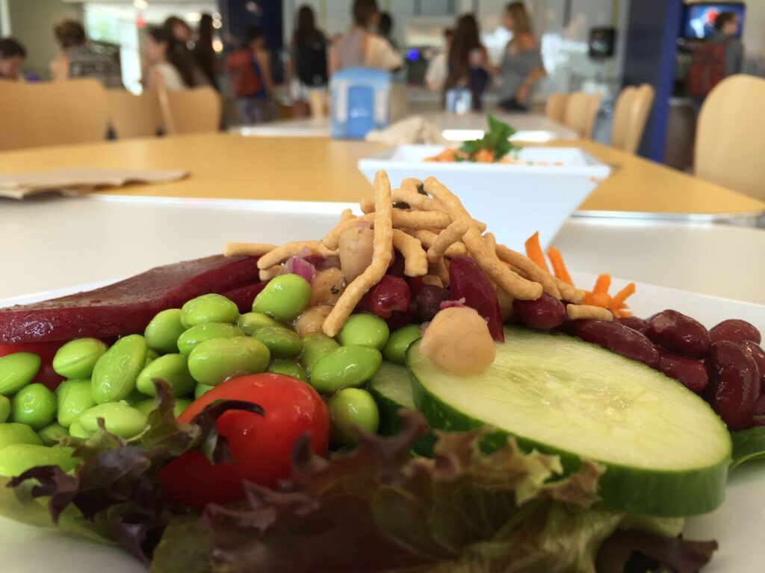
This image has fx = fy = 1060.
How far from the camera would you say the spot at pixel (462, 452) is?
It's roughly 130mm from the lens.

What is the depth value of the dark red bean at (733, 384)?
The depth is 164mm.

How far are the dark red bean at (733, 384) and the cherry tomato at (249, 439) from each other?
~76mm

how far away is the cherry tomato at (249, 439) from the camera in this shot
Around 144mm.

